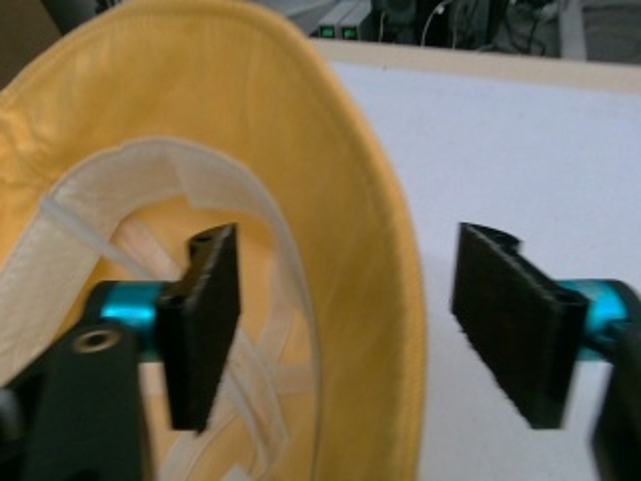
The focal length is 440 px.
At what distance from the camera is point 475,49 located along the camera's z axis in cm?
160.4

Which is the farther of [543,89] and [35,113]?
[543,89]

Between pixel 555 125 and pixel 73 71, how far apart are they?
269 mm

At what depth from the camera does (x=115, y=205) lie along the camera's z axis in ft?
0.595

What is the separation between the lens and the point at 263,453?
0.575 ft

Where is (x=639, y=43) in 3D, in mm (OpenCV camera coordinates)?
(1074, -665, 1501)

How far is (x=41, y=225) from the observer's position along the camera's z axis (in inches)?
6.95

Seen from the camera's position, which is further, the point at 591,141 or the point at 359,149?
the point at 591,141

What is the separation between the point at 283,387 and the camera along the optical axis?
7.52 inches

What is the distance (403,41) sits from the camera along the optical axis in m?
1.498

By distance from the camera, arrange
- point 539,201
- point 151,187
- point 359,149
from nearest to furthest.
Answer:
point 359,149 < point 151,187 < point 539,201

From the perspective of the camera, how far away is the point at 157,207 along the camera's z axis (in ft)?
0.603

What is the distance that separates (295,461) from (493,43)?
178.1cm

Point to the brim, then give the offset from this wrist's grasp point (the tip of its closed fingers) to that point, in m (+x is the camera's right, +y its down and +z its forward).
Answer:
(379, 231), offset (0.005, -0.008, -0.044)

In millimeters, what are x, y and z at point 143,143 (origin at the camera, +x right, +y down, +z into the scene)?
(-63, -35, 152)

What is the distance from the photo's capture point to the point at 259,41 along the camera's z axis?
106mm

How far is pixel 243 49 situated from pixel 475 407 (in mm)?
157

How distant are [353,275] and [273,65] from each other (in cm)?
5.9
